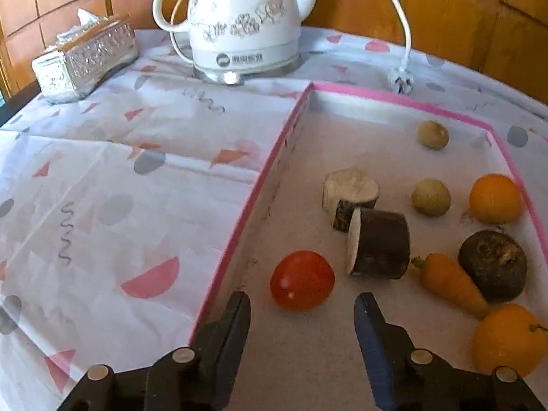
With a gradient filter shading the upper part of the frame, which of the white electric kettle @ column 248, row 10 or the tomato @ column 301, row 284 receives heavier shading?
the white electric kettle

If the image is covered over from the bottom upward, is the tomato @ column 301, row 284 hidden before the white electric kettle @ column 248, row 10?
yes

